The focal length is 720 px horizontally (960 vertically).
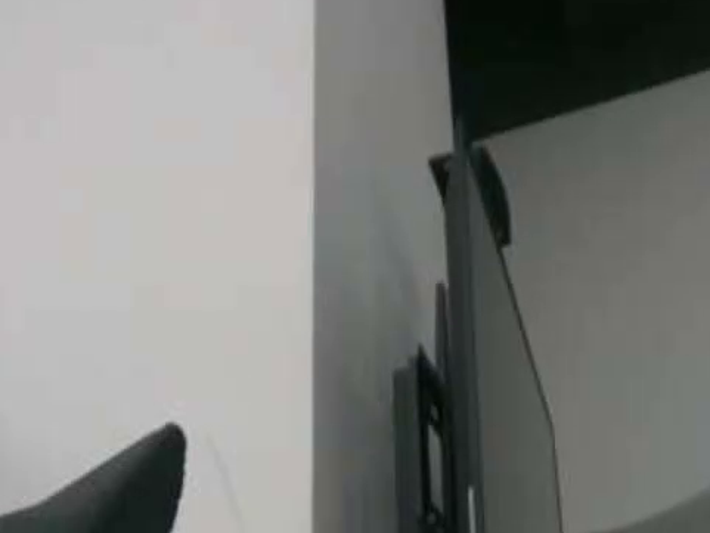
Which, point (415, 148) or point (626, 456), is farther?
point (626, 456)

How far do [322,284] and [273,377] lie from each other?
0.119 metres

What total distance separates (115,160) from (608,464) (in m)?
1.953

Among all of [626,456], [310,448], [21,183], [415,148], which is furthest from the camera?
[626,456]

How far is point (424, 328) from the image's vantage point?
1.430 metres

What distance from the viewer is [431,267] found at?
1.566m

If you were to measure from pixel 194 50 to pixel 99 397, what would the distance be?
422mm

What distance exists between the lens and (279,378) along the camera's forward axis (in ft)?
3.010

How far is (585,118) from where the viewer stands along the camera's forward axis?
2943 millimetres

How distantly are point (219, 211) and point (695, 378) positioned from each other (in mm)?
2031

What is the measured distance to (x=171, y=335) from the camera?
1003mm

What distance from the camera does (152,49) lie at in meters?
1.191

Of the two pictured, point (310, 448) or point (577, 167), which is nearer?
point (310, 448)

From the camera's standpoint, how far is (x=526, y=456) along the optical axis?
1.065 meters

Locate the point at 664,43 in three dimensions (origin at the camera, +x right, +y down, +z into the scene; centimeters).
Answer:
(121.3, -65.1, 277.8)

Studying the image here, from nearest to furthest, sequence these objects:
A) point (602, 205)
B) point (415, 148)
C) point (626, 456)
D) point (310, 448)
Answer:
1. point (310, 448)
2. point (415, 148)
3. point (626, 456)
4. point (602, 205)

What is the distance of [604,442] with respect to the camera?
8.217 ft

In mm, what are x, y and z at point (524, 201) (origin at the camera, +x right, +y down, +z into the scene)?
(700, -197, 2930)

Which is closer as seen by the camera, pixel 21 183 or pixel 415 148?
pixel 21 183

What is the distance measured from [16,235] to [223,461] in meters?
0.504

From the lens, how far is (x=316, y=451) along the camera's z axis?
87.5 centimetres

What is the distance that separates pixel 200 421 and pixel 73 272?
0.307m

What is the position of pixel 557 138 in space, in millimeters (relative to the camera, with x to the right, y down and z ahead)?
(840, -395, 2959)
